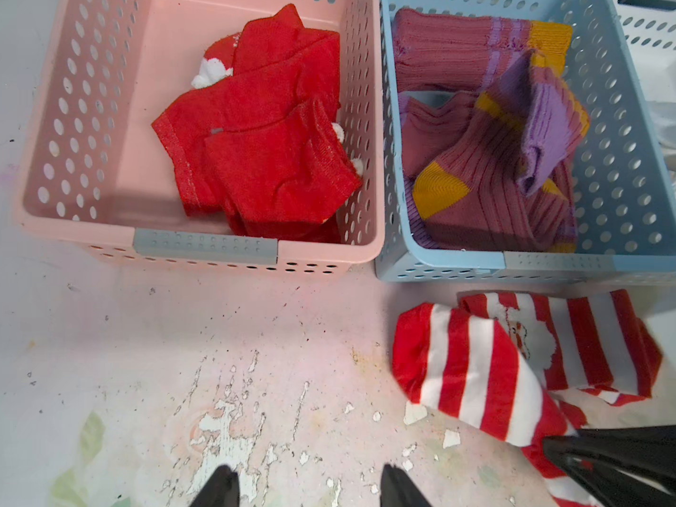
Find how much the pink basket at pixel 205,245 is above or below the end effector axis, per the wrist camera.
[A] 1.0 inches down
[B] 1.0 inches up
Answer:
[B] 1.0 inches up
In order to align with the pink basket at pixel 205,245, should the arm translate left or right?
[A] left
[B] right
Answer:
[A] left
Find the gripper displacement, left-right and up-down in the camera view, that aligns it with the blue basket at pixel 554,266.
[A] 6.2 inches to the right; 0.2 inches up
[B] 6.2 inches to the left; 0.2 inches up
Answer:
[A] 6.2 inches to the right; 0.2 inches up
what's the forward distance to the pink basket at pixel 205,245 from the fingertips along the approach axis
[A] 4.3 inches
[B] 9.0 inches
[C] 13.0 inches
[D] 6.2 inches
Answer:
[A] 4.3 inches
